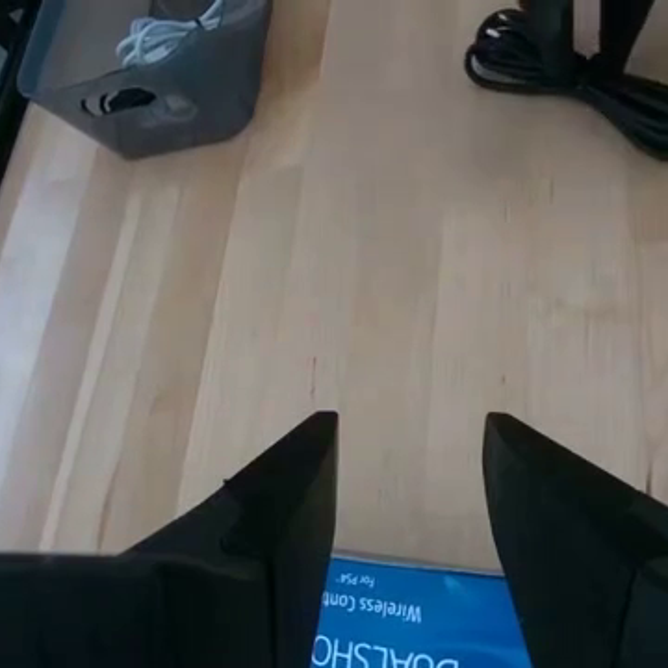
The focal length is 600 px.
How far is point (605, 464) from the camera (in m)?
0.266
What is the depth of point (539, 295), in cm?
30.5
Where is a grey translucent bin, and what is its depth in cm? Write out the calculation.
Position in the image: (160, 108)
Edge pixels: (19, 79), (260, 79)
Size in the image = 260 - 19 = 241 px
Actual size ~ 16.3 cm
Depth = focal length * actual size / size in the image = 600 * 16.3 / 241 = 40.6 cm
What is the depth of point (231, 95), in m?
0.405
